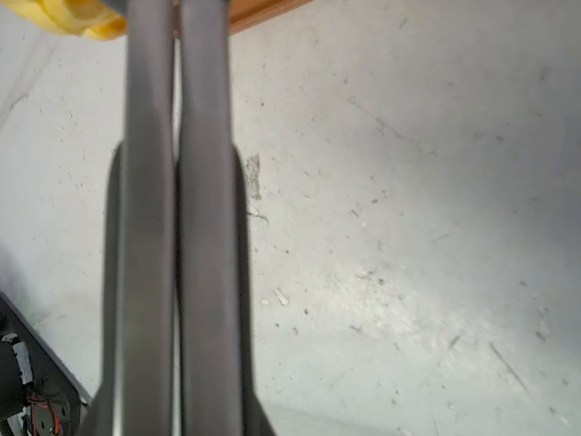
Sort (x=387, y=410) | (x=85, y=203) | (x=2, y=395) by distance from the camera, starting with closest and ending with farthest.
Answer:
1. (x=387, y=410)
2. (x=85, y=203)
3. (x=2, y=395)

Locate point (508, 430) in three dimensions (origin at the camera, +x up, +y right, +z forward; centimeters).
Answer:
(-5.4, 5.7, 15.3)

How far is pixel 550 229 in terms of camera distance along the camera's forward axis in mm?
136

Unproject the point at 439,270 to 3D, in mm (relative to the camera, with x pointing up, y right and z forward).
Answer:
(-14, 43, 154)

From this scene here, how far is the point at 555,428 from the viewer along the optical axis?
0.480 ft

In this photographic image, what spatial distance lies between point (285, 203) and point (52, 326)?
27.1 cm

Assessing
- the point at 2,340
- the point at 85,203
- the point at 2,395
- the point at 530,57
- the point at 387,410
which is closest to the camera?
the point at 530,57

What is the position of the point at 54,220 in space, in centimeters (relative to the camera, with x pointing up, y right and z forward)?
(-0.5, -18.8, 31.3)

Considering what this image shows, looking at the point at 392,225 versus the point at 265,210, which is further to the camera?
the point at 265,210

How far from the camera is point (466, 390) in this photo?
6.18 inches

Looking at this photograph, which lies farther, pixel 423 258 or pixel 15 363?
pixel 15 363

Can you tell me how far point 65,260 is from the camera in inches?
12.21

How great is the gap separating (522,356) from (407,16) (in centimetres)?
9.6

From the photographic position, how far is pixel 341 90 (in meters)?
0.16

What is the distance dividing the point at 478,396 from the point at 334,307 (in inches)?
1.85

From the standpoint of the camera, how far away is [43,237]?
330mm

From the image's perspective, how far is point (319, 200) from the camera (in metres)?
0.17

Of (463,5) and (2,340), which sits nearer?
(463,5)

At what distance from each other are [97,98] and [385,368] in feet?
0.68

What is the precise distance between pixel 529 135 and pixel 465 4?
0.124 ft

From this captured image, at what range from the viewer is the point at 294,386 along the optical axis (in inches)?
7.70

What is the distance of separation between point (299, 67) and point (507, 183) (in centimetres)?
7.4

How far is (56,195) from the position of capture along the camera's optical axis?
0.30 m
